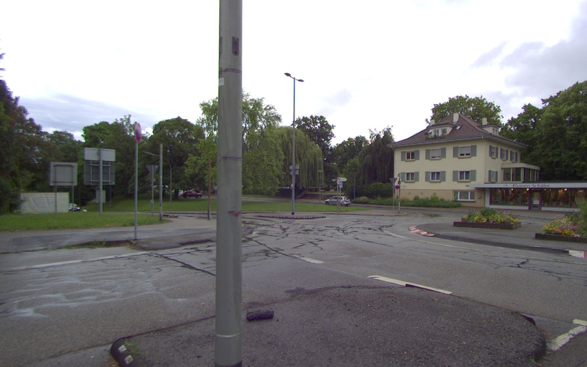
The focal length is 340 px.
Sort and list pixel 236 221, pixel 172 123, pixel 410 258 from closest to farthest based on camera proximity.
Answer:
pixel 236 221, pixel 410 258, pixel 172 123

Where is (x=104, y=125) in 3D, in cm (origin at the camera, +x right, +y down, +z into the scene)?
(-4335, -1275, 7778)

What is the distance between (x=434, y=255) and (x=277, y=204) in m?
30.1

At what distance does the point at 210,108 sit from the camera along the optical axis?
226 cm

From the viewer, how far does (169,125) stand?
5956 cm

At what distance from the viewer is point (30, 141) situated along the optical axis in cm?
5531

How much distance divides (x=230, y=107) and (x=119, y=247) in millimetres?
8263

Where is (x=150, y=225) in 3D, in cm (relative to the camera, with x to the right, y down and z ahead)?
(-557, 158, 1316)

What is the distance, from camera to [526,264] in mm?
7814

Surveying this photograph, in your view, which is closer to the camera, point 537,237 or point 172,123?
point 537,237

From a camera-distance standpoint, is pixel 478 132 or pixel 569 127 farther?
pixel 569 127

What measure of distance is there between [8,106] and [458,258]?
27.4 m

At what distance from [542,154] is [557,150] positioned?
1.82 metres

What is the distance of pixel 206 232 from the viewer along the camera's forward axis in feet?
38.3

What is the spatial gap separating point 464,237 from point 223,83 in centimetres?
1219

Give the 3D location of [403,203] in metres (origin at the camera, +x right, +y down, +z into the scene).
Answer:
(16.09, 2.76, 49.89)

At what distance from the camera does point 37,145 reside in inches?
2386

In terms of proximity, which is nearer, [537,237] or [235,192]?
[235,192]

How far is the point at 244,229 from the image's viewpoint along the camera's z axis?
13.6 meters

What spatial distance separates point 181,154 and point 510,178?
179 feet

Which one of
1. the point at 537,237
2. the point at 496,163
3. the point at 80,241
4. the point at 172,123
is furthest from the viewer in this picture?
the point at 172,123

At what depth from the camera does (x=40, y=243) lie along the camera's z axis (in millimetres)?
9576

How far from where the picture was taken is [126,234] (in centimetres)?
1052
